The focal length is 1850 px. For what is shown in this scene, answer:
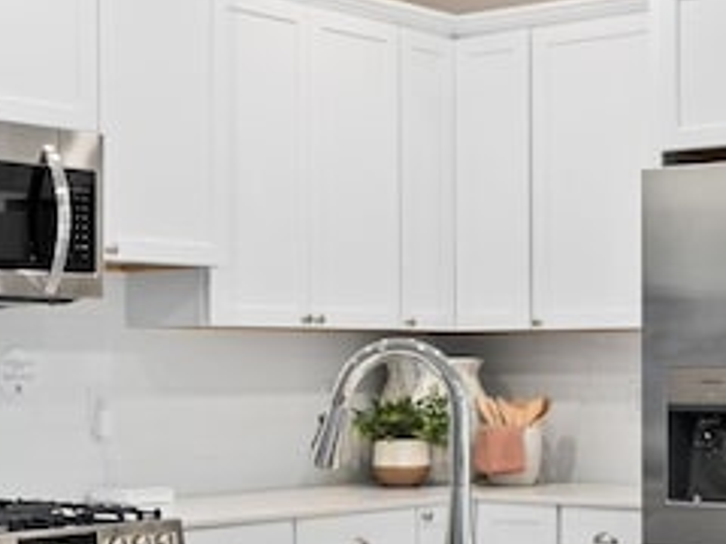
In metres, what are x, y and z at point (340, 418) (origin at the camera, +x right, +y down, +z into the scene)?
(-0.03, 0.18, 2.28)

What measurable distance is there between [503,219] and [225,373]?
3.22 feet

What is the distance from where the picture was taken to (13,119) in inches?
171

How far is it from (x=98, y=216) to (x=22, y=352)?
0.60 metres

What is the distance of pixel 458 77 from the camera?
19.2 feet

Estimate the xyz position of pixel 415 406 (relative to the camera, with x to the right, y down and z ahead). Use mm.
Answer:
(163, 415, 5687)

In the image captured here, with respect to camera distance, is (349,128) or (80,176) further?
(349,128)

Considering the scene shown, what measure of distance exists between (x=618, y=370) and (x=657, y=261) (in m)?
1.09

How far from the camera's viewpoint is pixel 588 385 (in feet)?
19.5

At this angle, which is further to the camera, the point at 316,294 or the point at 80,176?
the point at 316,294

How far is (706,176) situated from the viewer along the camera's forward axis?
4.74 metres

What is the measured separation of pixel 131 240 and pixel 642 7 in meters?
1.74

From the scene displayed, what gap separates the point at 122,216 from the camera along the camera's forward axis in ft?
15.1

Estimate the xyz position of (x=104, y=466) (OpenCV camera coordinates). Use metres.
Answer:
(-0.72, 0.54, 5.11)

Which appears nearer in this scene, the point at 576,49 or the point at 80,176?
the point at 80,176

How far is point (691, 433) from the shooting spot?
4.78m

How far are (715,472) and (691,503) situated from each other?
101mm

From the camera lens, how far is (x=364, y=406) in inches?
232

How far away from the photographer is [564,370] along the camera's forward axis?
19.7ft

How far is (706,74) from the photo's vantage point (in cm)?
498

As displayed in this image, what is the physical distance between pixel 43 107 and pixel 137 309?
909mm
